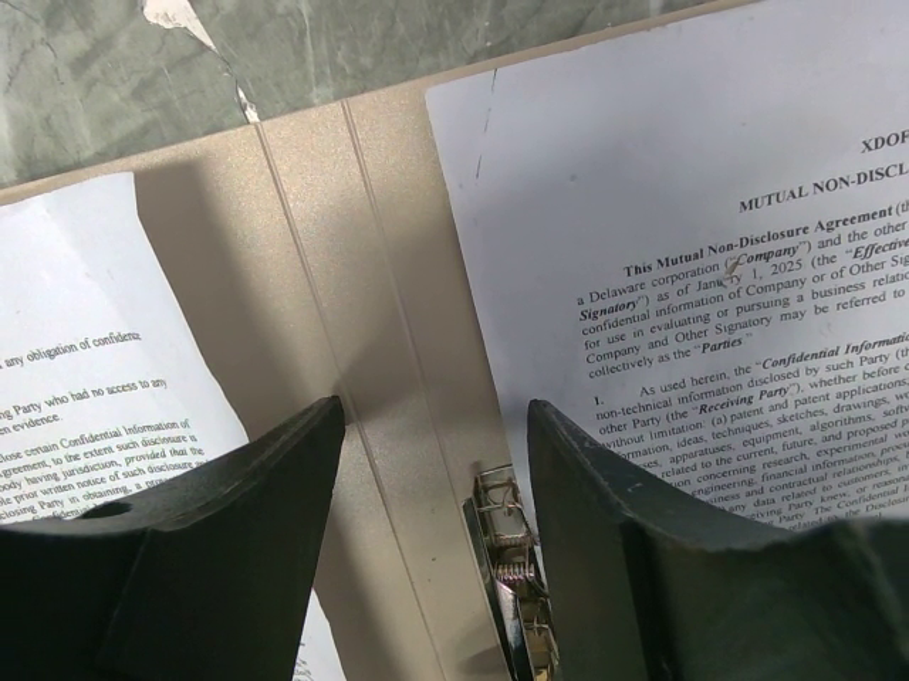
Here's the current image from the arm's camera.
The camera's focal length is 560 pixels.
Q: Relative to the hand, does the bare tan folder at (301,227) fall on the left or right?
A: Left, judging by the image.
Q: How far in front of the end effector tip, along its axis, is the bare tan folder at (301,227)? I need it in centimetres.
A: Around 2.5 centimetres to go.
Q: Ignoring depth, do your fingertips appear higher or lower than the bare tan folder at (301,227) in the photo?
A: The fingertips are lower in the photo.
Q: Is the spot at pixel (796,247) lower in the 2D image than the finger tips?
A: No.
